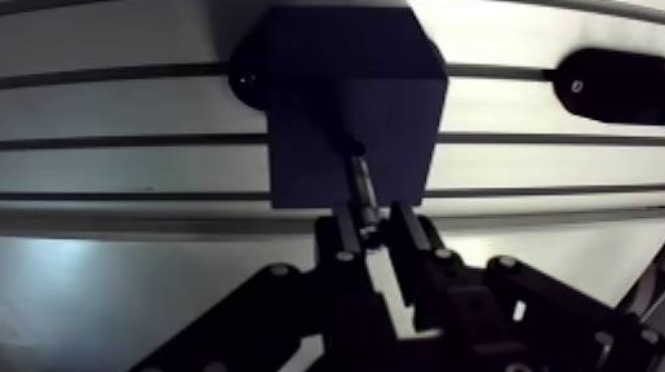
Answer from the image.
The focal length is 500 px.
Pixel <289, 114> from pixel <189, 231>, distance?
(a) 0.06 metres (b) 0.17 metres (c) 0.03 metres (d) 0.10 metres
(b) 0.17 metres
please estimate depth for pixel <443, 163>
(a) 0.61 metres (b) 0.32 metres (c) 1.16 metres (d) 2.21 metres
(b) 0.32 metres
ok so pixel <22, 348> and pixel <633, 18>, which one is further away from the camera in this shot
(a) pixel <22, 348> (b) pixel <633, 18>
(a) pixel <22, 348>
